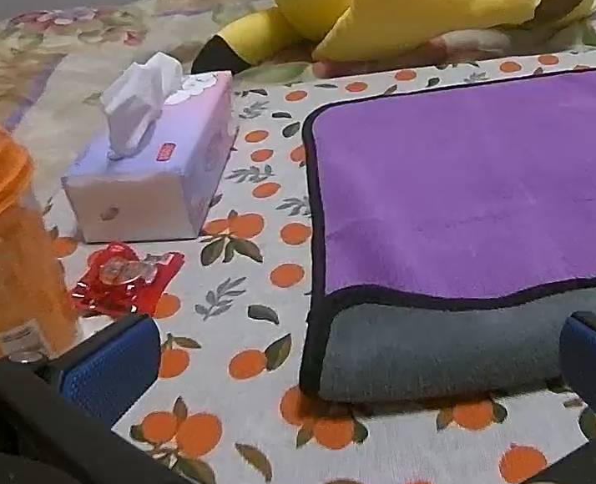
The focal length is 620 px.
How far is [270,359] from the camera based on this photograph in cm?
33.1

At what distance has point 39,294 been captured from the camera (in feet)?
1.020

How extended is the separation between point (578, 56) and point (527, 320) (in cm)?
38.7

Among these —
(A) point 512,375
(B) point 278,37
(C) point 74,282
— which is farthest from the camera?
(B) point 278,37

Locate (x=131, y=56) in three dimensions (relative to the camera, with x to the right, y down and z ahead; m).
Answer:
(-0.234, -0.250, 0.809)

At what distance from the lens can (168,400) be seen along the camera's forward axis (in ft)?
1.041

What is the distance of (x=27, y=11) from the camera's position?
1752 millimetres

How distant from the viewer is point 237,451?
286 millimetres

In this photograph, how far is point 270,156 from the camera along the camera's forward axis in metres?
0.501

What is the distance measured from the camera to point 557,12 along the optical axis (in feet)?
2.019

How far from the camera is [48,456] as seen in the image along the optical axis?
0.079 metres

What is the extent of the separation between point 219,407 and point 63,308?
0.105m

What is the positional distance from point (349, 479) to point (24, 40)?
83.9 centimetres

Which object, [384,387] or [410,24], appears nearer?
[384,387]

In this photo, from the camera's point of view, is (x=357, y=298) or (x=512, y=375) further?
(x=357, y=298)

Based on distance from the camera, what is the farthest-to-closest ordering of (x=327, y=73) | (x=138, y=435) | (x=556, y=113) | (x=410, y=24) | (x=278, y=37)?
1. (x=278, y=37)
2. (x=327, y=73)
3. (x=410, y=24)
4. (x=556, y=113)
5. (x=138, y=435)

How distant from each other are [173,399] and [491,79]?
1.351 ft

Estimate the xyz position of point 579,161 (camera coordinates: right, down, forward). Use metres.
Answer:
(0.204, -0.056, 0.416)

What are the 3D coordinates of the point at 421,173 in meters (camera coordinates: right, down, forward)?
(0.088, -0.049, 0.438)

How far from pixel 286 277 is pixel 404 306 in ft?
0.319

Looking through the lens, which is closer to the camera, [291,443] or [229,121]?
[291,443]

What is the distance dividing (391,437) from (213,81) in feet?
1.084

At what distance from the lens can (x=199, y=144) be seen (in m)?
0.428
